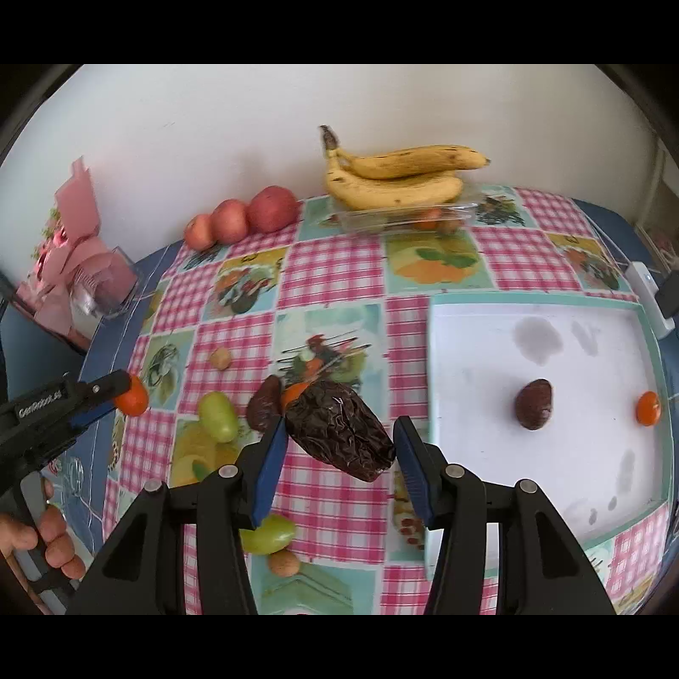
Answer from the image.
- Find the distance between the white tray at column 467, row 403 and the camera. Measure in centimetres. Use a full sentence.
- The photo places the white tray at column 467, row 403 at a depth of 19.5 centimetres.
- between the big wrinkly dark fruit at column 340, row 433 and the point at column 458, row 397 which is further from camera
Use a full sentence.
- Between the big wrinkly dark fruit at column 340, row 433 and the point at column 458, row 397, the greater distance from the camera belongs to the point at column 458, row 397.
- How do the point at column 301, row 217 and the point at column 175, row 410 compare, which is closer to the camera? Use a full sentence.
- Weighing the point at column 301, row 217 against the point at column 175, row 410 for camera distance, the nearer is the point at column 175, row 410.
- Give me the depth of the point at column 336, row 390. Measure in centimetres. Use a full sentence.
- From where the picture was taken, the point at column 336, row 390 is about 11.3 centimetres away.
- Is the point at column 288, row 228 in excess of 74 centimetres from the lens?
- no
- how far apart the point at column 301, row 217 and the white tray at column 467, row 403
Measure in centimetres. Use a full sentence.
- Taking depth into account, the point at column 301, row 217 and the white tray at column 467, row 403 are 36.4 centimetres apart.
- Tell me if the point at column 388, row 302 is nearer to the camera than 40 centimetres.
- yes
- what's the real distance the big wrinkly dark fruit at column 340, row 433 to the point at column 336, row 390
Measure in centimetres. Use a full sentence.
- The big wrinkly dark fruit at column 340, row 433 and the point at column 336, row 390 sit about 1.9 centimetres from each other.
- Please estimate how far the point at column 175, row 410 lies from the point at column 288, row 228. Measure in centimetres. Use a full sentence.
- Taking depth into account, the point at column 175, row 410 and the point at column 288, row 228 are 31.2 centimetres apart.
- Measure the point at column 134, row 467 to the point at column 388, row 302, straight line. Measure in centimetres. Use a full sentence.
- The straight-line distance between the point at column 134, row 467 and the point at column 388, row 302 is 38.9 centimetres.
